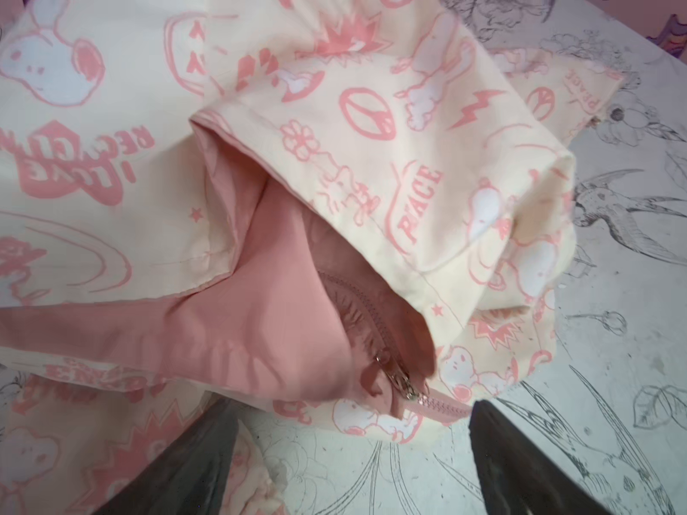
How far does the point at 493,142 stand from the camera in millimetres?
123

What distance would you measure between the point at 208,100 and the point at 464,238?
5.18 inches

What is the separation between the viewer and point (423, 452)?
0.193m

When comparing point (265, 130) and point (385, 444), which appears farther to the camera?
point (385, 444)

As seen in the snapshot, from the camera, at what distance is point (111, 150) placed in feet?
0.403

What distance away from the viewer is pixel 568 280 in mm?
246

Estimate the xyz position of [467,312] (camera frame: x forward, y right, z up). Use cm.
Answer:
(13.0, 5.7, -2.3)

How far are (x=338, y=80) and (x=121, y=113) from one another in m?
0.093

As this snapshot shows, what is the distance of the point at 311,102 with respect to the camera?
121mm

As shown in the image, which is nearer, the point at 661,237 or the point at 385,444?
the point at 385,444

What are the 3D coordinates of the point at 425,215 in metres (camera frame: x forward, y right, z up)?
(0.123, 0.036, 0.017)

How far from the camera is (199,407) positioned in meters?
0.180

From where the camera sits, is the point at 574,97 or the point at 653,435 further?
the point at 574,97

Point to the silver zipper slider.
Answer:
(397, 378)

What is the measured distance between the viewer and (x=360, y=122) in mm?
124

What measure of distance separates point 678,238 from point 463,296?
316 mm

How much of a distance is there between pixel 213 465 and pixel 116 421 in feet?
0.439

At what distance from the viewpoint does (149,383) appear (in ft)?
0.555
